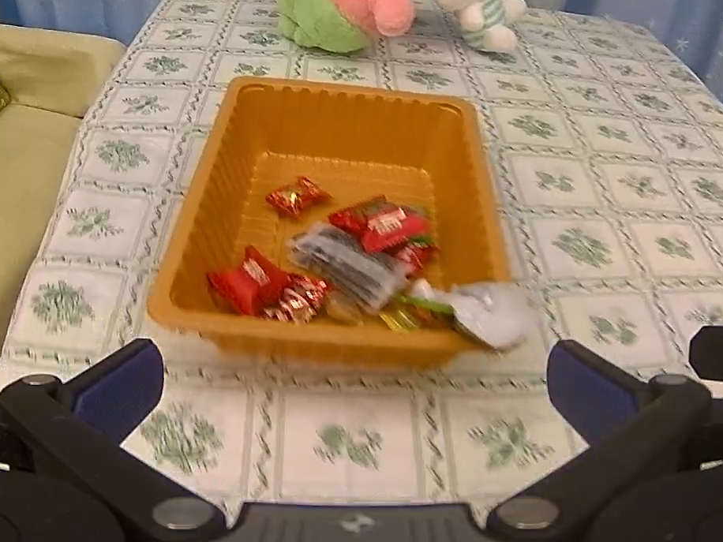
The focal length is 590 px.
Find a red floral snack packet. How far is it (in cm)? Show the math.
Location: (392, 227)
Edge pixels: (361, 239), (423, 216)
Size in pixels = √((423 - 361)² + (239 - 216)²) = 66 px
True size ≈ 5.0 cm
Depth = focal length · true size / size in pixels = 590 · 5.0 / 66 = 44.7 cm
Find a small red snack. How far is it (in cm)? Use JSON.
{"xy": [256, 285], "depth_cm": 38.2}
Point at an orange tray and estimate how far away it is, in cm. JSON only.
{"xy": [413, 149], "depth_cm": 53.2}
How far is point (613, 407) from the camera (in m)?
0.102
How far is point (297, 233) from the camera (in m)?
0.462
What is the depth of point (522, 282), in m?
0.445
